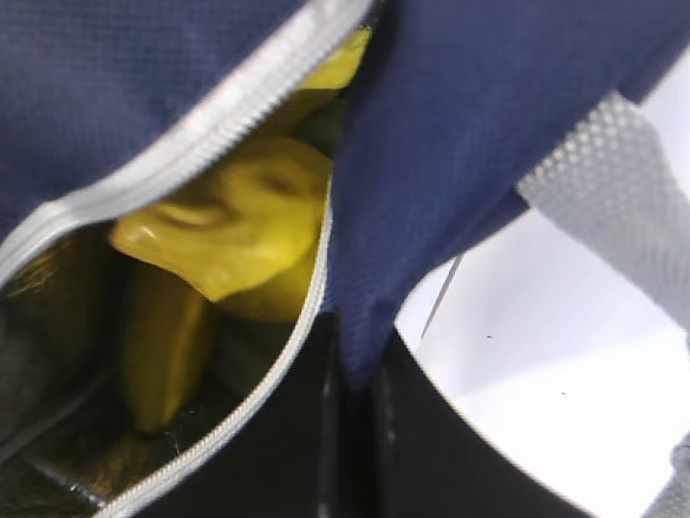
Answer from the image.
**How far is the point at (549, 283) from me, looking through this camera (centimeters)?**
From where the picture was taken, the point at (549, 283) is about 30.5 centimeters away.

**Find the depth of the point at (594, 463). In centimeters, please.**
From the lens, the point at (594, 463) is about 31.3 centimeters away.

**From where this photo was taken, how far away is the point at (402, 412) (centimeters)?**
From the viewpoint of this photo, the point at (402, 412) is 8.2 centimeters away.

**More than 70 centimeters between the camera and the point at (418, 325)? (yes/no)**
No

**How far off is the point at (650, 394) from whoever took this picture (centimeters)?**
The depth of the point at (650, 394) is 30.6 centimeters.

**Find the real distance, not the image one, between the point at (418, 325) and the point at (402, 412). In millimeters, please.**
Straight-line distance, the point at (418, 325) to the point at (402, 412): 237 millimeters.

